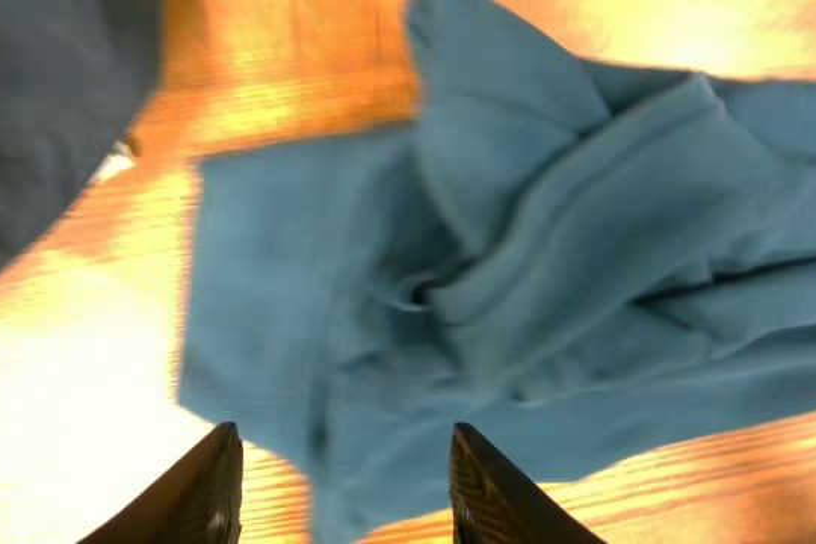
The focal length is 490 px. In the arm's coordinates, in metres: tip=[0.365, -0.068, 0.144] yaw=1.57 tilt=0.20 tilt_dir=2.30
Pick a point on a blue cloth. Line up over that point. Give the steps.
Blue cloth: pixel (528, 265)
Spot straight below the gripper: (300, 244)
Gap right in the picture ≈ 0.120 m
Gap up in the picture ≈ -0.015 m
Picture right, in the arm's axes = (cos(yaw), sin(yaw)) = (cos(1.57), sin(1.57)) = (0.001, 1.000)
Picture up, in the arm's axes = (-sin(yaw), cos(yaw)) = (-1.000, 0.001)
Move = gap right × picture right + gap up × picture up = 0.120 × (0.001, 1.000) + (-0.015) × (-1.000, 0.001) = (0.015, 0.120) m
Goal = tip + move = (0.365, -0.068) + (0.015, 0.120) = (0.380, 0.052) m
Length of the move = √(0.015² + 0.120²) = 0.121 m
Lined up to begin with (within 0.02 m)? 0.121 ≥ 0.02, so no
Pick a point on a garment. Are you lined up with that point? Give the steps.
Garment: pixel (11, 83)
Spot straight below the gripper: (300, 244)
Gap right in the picture ≈ -0.084 m
Gap up in the picture ≈ 0.069 m
Picture right, in the arm's axes = (cos(yaw), sin(yaw)) = (cos(1.57), sin(1.57)) = (0.001, 1.000)
Picture up, in the arm's axes = (-sin(yaw), cos(yaw)) = (-1.000, 0.001)
Move = gap right × picture right + gap up × picture up = -0.084 × (0.001, 1.000) + 0.069 × (-1.000, 0.001) = (-0.069, -0.084) m
Goal = tip + move = (0.365, -0.068) + (-0.069, -0.084) = (0.296, -0.152) m
Length of the move = √((-0.069)² + (-0.084)²) = 0.109 m
Lined up (within 0.02 m)? 0.109 ≥ 0.02, so no
